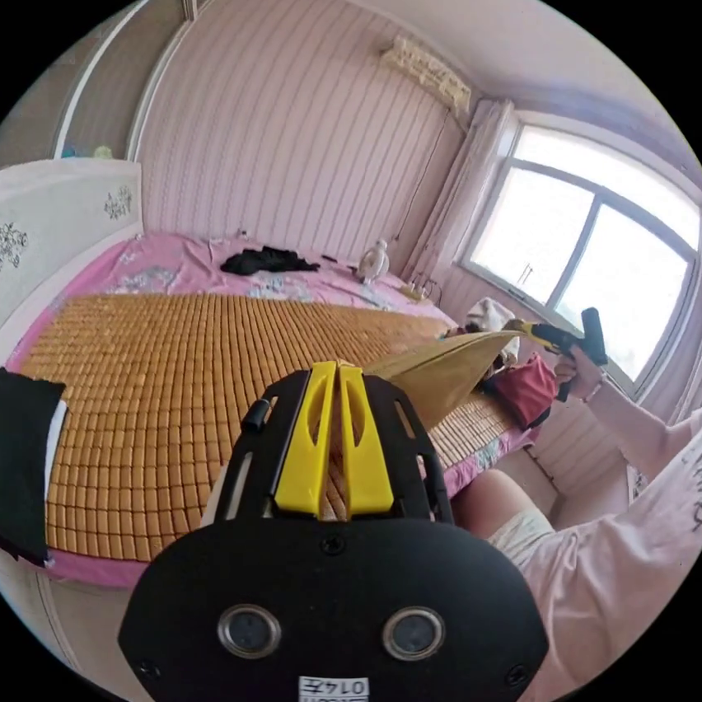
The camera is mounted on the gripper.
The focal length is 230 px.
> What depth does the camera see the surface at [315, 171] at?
1571mm
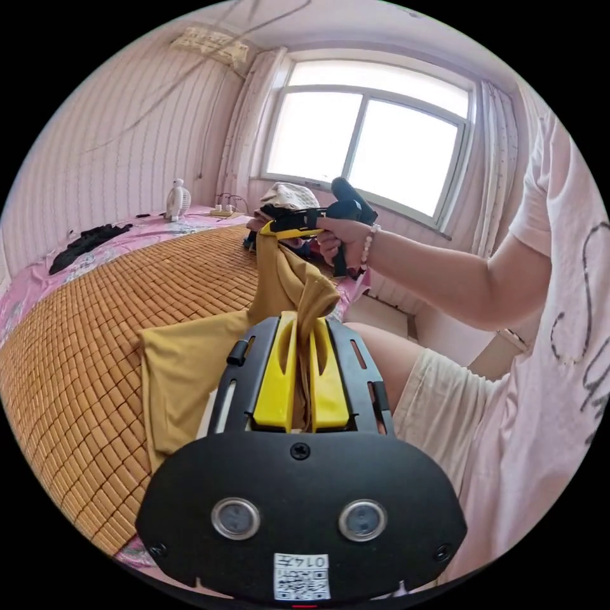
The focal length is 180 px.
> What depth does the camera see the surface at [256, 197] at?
1851mm
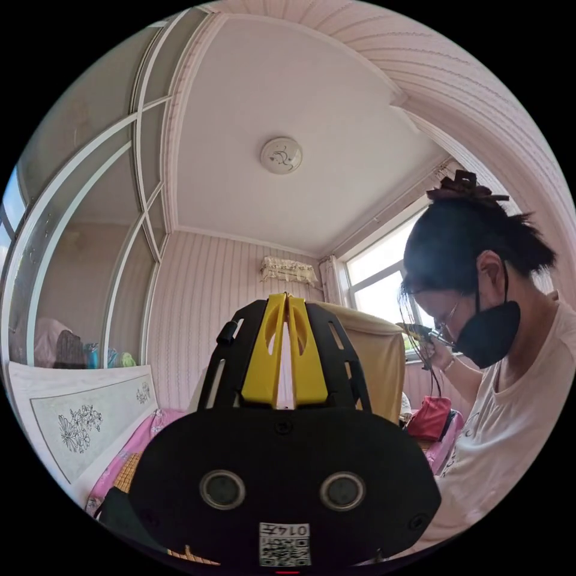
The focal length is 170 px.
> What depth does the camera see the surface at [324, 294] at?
3272mm
